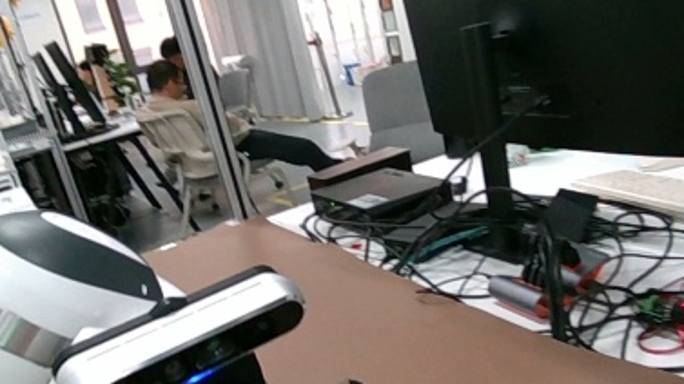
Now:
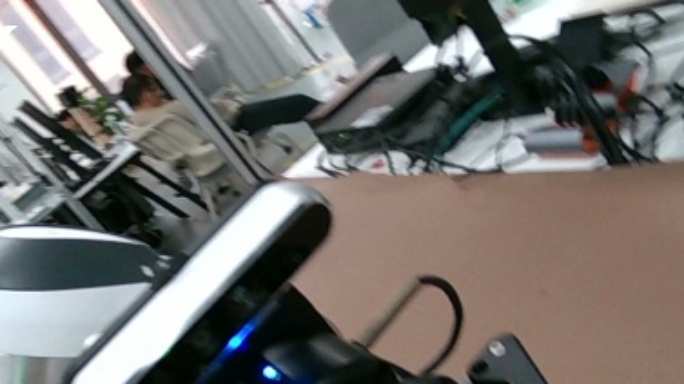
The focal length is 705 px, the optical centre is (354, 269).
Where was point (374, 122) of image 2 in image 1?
[368, 206]
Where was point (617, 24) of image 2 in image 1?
[606, 213]
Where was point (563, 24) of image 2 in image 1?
[561, 191]
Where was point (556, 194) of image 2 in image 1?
[498, 342]
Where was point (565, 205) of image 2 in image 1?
[502, 356]
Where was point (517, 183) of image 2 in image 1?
[469, 318]
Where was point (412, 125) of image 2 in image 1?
[400, 225]
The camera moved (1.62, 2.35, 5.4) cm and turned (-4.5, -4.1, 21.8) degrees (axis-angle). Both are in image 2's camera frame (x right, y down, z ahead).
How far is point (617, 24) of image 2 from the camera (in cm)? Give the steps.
In image 1: (606, 213)
Lens distortion: small
Corrected for the turn = (606, 213) rotated by (4.5, 4.1, -21.8) degrees = (616, 52)
Shift in y = 52 - 24 = 28 px
Pixels from centre = 52 - 269 = -217 px
Depth = (focal length * move down - pixels from centre * move ahead) / shift = (705 * 2.35 - (-217) * 5.4) / 28 = (1656.75 - (-1171.8)) / 28 = 2828.55 / 28 = 101.0 cm
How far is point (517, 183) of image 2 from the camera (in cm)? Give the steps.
In image 1: (469, 318)
Lens distortion: small
Corrected for the turn = (469, 318) rotated by (4.5, 4.1, -21.8) degrees = (520, 208)
Shift in y = 208 - 183 = 25 px
Pixels from centre = 208 - 269 = -61 px
Depth = (focal length * move down - pixels from centre * move ahead) / shift = (705 * 2.35 - (-61) * 5.4) / 25 = (1656.75 - (-329.4)) / 25 = 1986.15 / 25 = 79.4 cm
